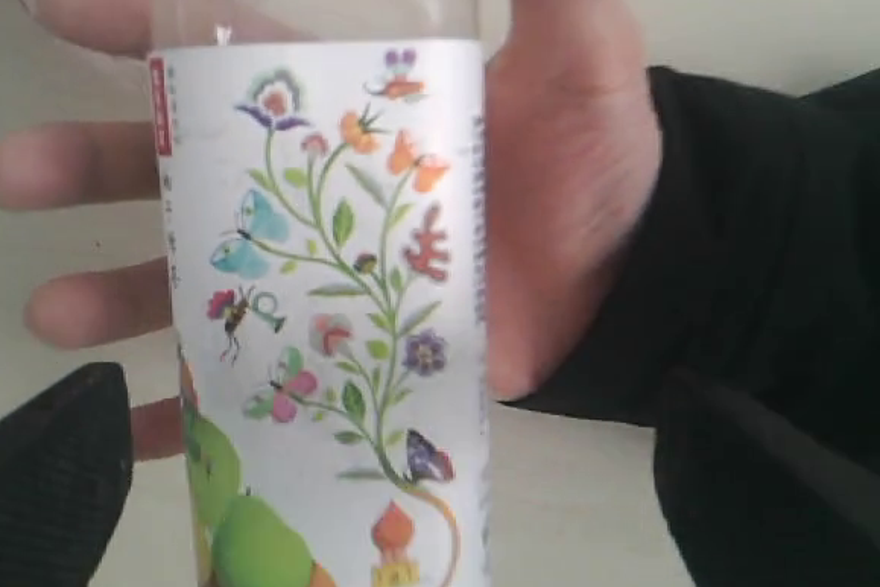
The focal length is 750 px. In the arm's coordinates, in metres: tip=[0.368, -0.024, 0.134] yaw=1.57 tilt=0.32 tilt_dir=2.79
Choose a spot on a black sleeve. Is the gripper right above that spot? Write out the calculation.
Black sleeve: pixel (760, 257)
Where the gripper would land: (402, 421)
Gap right in the picture ~ 0.081 m
Gap up in the picture ~ 0.023 m
Picture right, in the arm's axes = (cos(yaw), sin(yaw)) = (cos(1.57), sin(1.57)) = (0.001, 1.000)
Picture up, in the arm's axes = (-sin(yaw), cos(yaw)) = (-1.000, 0.001)
Move = gap right * picture right + gap up * picture up = 0.081 * (0.001, 1.000) + 0.023 * (-1.000, 0.001) = (-0.023, 0.081) m
Target = tip + move = (0.368, -0.024) + (-0.023, 0.081) = (0.345, 0.057) m
Length of the move = sqrt((-0.023)**2 + 0.081**2) = 0.084 m
Lined up (within 0.02 m)? 0.084 >= 0.02, so no
